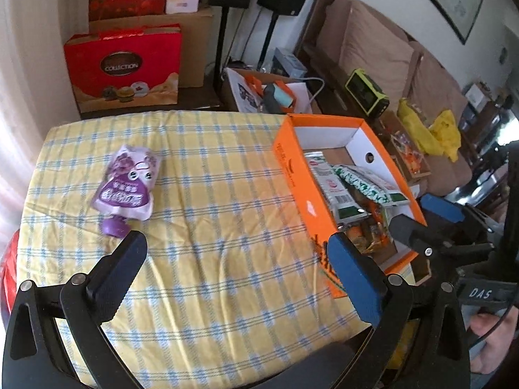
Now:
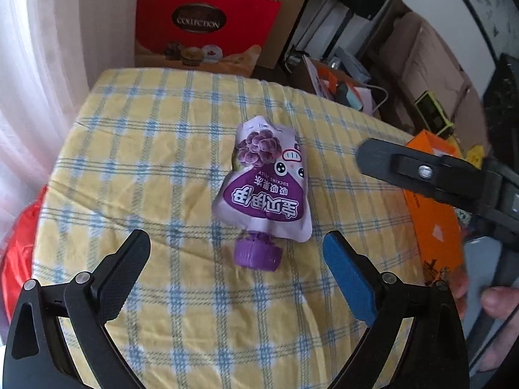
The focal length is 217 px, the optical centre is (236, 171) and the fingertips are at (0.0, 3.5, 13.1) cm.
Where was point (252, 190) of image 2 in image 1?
[112, 191]
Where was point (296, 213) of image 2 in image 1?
[140, 202]
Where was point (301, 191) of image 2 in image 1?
[145, 188]
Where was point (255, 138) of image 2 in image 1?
[118, 160]
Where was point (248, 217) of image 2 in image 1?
[110, 206]
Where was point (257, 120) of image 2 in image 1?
[122, 147]
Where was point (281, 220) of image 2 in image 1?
[130, 207]
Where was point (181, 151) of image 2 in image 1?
[87, 174]
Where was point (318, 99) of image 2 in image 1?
[195, 115]
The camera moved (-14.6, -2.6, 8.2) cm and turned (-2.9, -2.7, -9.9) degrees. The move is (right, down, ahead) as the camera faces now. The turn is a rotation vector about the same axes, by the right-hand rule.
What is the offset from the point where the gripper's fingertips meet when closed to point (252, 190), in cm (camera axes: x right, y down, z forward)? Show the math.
Match in image 1: (112, 191)
Lens distortion: too large to triangulate
Estimated depth ≈ 14.9 cm
Right of the camera = (x - centre x) × depth / focal length = (252 - 236) × 14.9 / 217 = 1.1 cm
Down from the camera = (y - centre y) × depth / focal length = (190 - 171) × 14.9 / 217 = 1.3 cm
From the fingertips = (right, down, depth) - fingertips = (1.1, 1.3, 14.9) - (0.0, 3.5, 13.1) = (1.1, -2.2, 1.8) cm
Would closing now pinch that exact spot? no
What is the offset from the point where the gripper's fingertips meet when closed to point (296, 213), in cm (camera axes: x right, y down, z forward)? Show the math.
Match in image 1: (140, 202)
Lens distortion: too large to triangulate
Estimated depth ≈ 15.3 cm
Right of the camera ≈ 4.4 cm
Down from the camera ≈ 3.1 cm
From the fingertips = (right, down, depth) - fingertips = (4.4, 3.1, 15.3) - (0.0, 3.5, 13.1) = (4.4, -0.4, 2.2) cm
Would closing now pinch that exact spot? no
